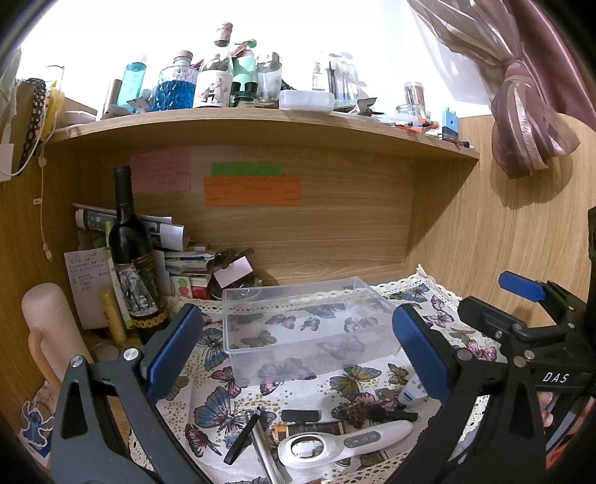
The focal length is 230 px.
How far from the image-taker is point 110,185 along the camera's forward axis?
1.199 feet

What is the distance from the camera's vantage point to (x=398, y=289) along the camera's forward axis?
0.518 metres

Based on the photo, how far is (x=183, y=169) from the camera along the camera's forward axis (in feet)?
1.347

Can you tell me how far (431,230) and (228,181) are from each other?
488mm

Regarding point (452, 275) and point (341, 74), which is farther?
point (452, 275)

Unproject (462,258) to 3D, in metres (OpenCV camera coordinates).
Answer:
(0.359, 0.039, 0.406)

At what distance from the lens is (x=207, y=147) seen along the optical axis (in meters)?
0.411

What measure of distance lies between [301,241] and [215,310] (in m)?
0.242

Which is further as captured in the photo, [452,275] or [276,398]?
[452,275]

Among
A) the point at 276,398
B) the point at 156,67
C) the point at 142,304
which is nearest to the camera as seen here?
the point at 276,398

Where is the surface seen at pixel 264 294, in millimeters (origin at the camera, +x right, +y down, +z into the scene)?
(-60, 96, 402)

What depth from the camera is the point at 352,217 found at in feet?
1.762

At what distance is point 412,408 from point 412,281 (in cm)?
37.3

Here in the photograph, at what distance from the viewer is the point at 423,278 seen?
517 millimetres

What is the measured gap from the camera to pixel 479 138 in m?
0.322

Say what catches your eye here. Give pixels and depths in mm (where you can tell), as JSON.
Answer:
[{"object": "small white tube", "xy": [412, 391], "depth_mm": 230}, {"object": "black bar", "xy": [242, 438]}, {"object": "small dark block", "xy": [301, 415], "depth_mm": 212}, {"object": "clear plastic box", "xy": [309, 328]}, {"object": "butterfly cloth", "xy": [224, 410], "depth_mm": 210}]

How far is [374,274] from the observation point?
59.7 centimetres

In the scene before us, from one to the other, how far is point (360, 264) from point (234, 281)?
32.1 centimetres
